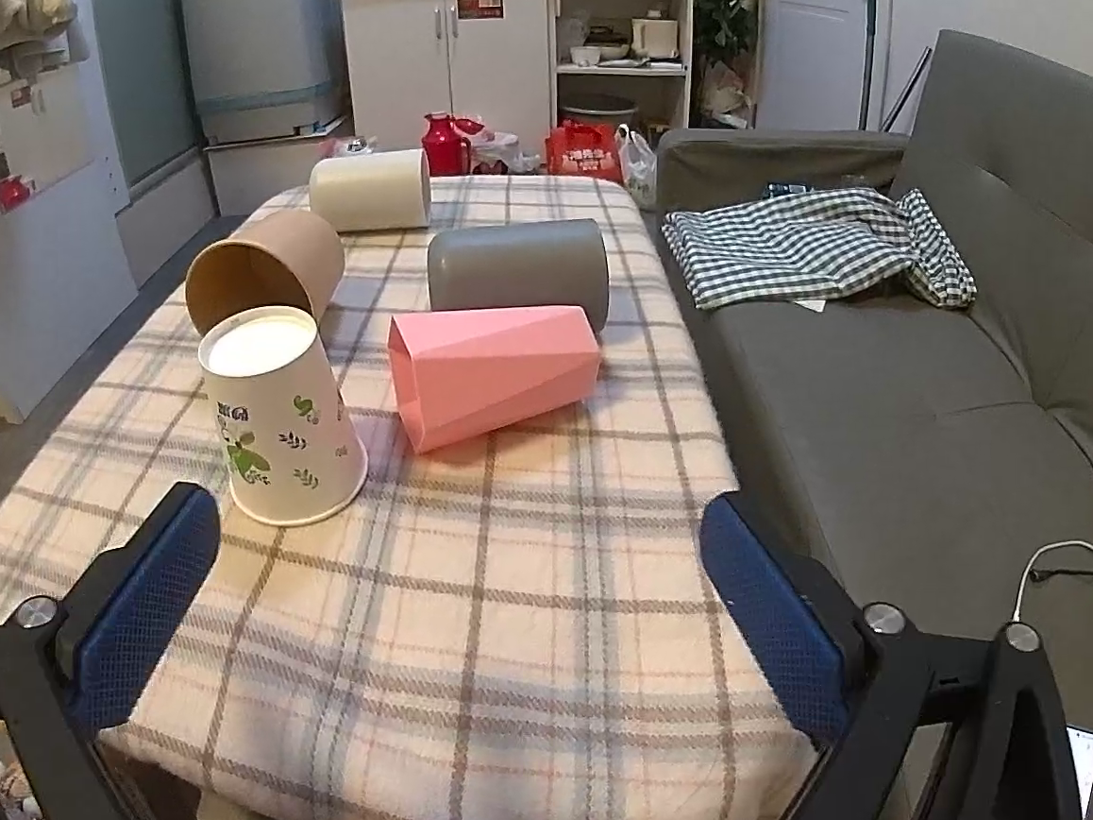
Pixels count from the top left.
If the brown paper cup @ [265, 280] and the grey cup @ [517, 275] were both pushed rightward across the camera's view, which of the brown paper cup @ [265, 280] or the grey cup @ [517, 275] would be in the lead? the grey cup
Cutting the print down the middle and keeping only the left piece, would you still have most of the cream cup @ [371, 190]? yes
